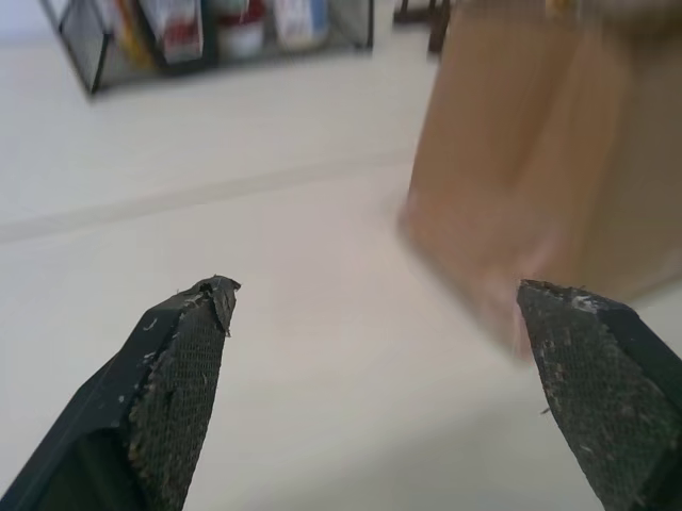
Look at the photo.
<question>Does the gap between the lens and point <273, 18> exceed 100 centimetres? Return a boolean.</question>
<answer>False</answer>
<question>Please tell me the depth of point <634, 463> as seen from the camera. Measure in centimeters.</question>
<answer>6.3 centimetres</answer>
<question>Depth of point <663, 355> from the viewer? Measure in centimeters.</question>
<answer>6.5 centimetres</answer>
